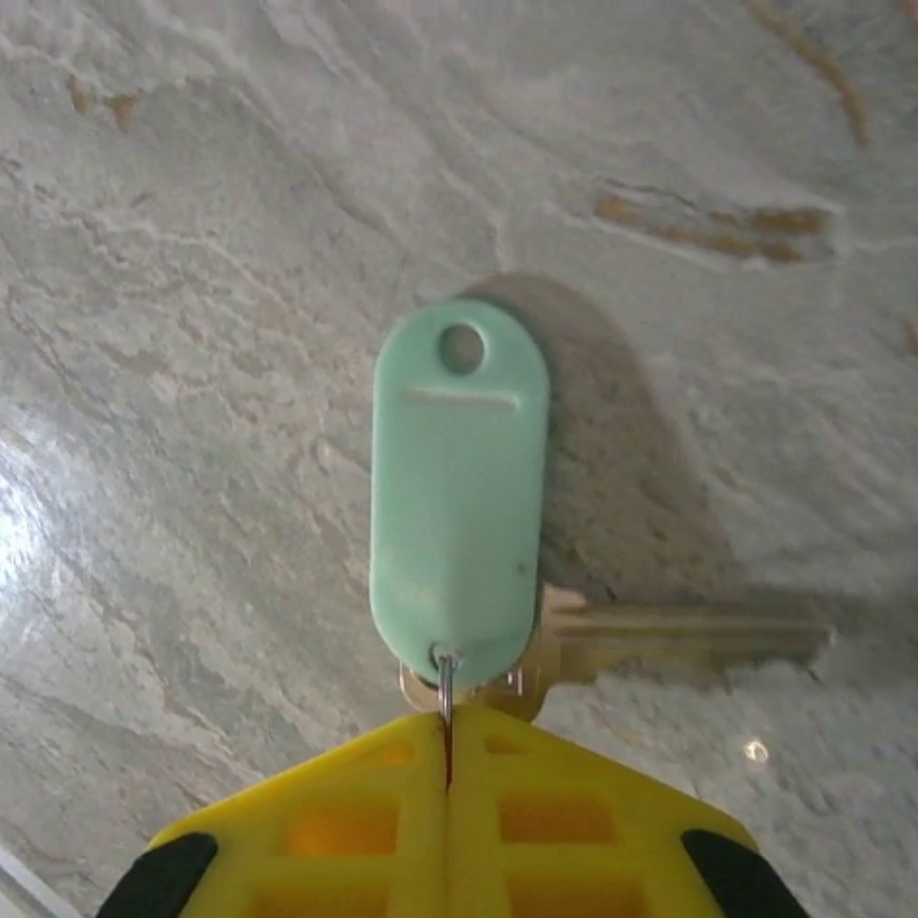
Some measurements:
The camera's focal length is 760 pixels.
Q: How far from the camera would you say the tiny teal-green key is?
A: Its depth is about 9.0cm.
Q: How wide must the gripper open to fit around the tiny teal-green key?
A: That'd be about 2.2cm.
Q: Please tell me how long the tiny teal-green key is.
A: around 4.5cm
